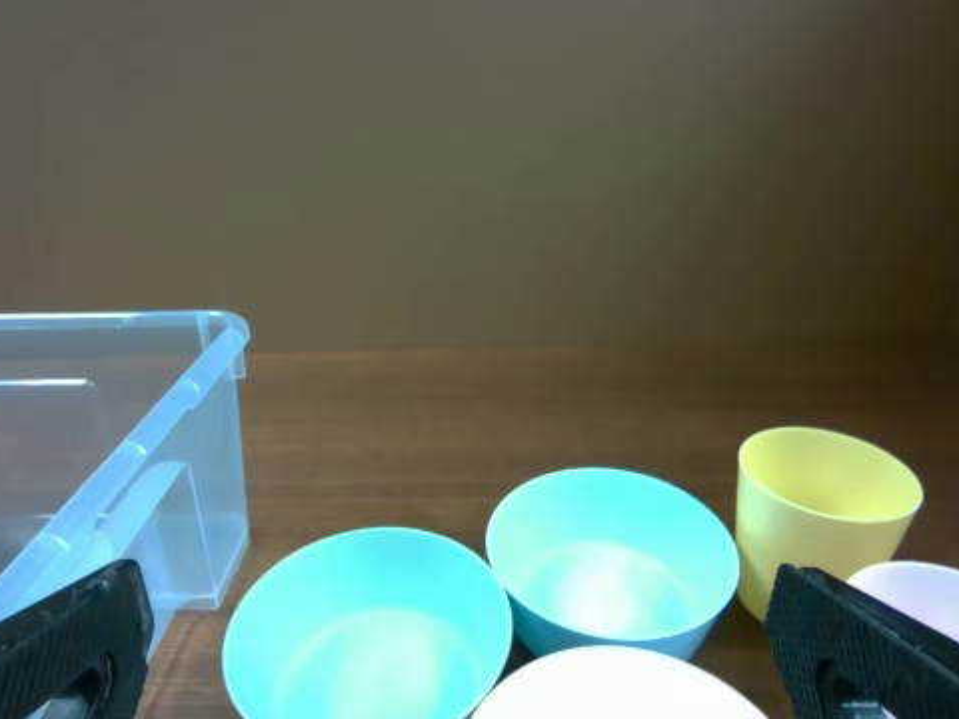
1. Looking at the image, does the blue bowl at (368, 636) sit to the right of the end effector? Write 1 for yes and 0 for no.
0
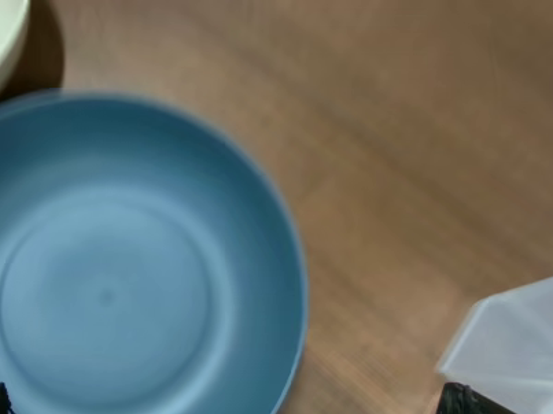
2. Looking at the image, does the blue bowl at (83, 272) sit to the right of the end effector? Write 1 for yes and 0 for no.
0
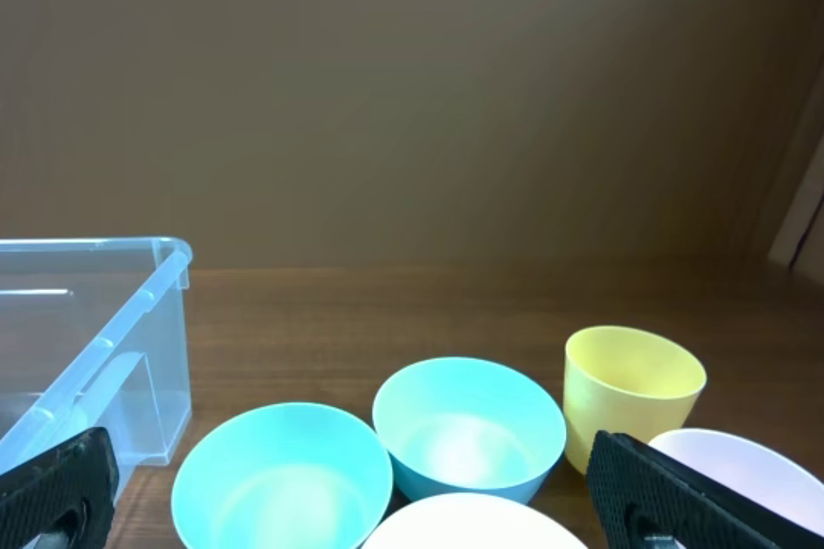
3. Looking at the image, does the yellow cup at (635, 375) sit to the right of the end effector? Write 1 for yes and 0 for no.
1
